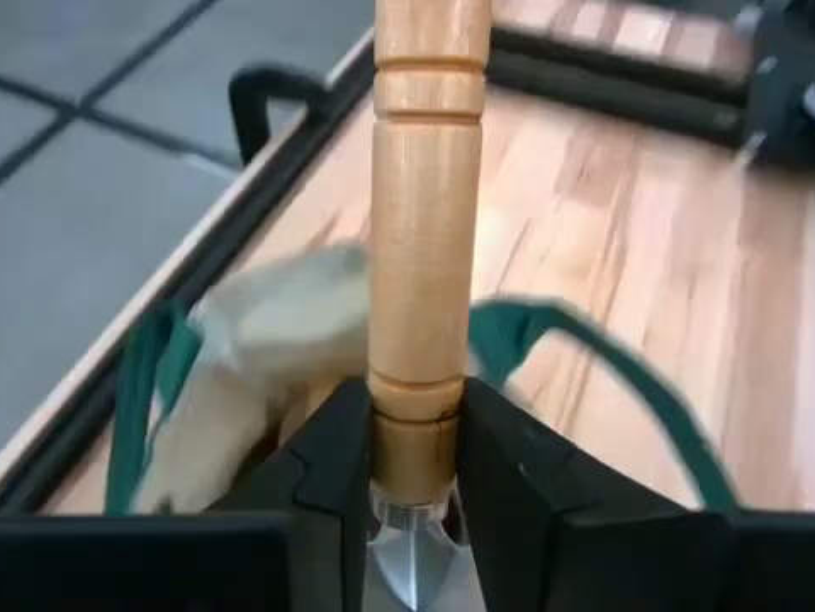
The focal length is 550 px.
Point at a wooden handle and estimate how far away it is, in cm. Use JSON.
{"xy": [430, 31], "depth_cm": 7.7}
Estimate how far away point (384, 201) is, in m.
0.086
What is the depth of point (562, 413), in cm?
32.9
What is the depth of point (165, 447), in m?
0.214
